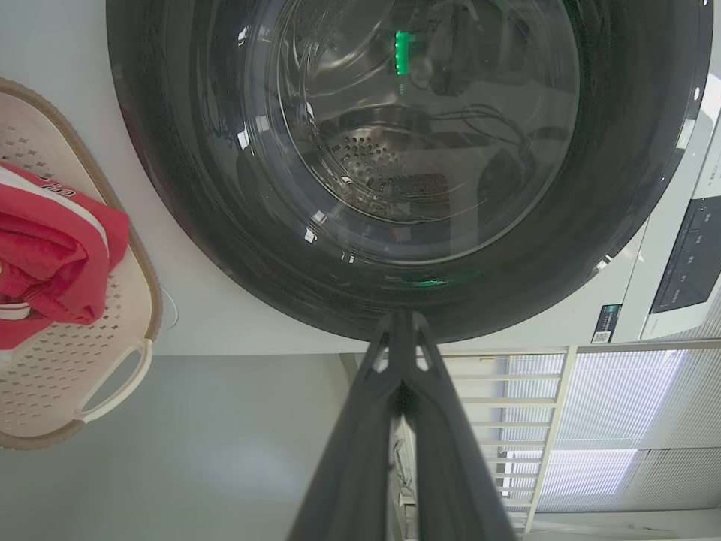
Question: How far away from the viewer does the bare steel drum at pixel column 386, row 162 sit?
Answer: 39.8 centimeters

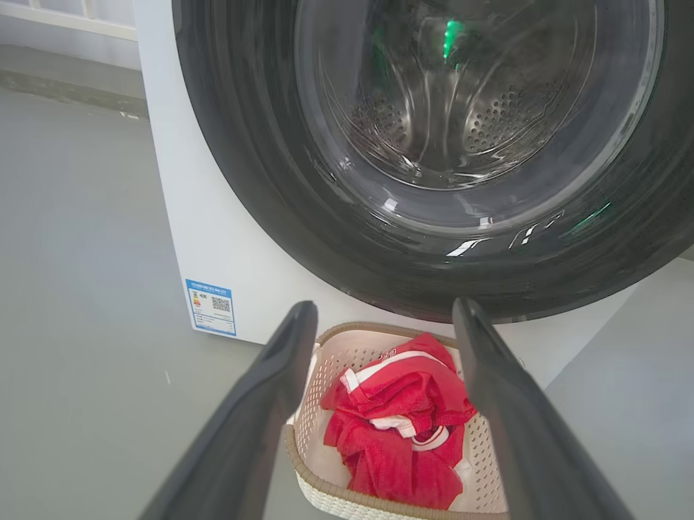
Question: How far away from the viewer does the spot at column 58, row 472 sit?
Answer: 45.1 centimeters

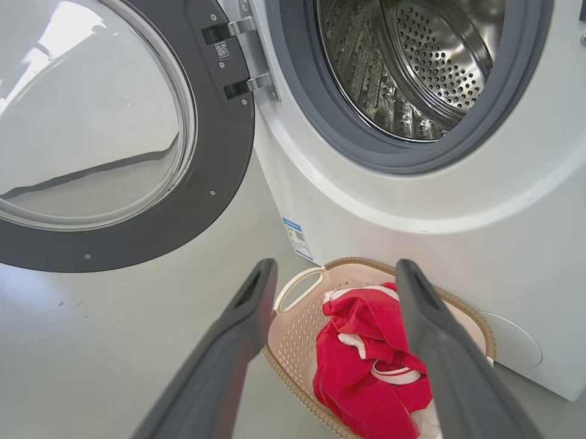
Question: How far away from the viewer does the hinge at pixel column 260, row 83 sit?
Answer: 48.7 centimeters

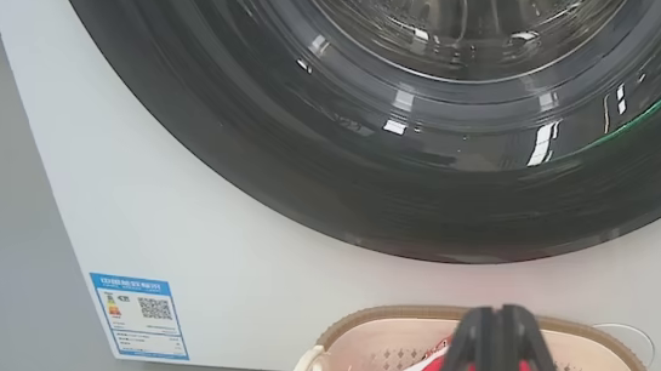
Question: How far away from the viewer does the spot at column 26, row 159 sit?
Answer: 101.4 centimeters

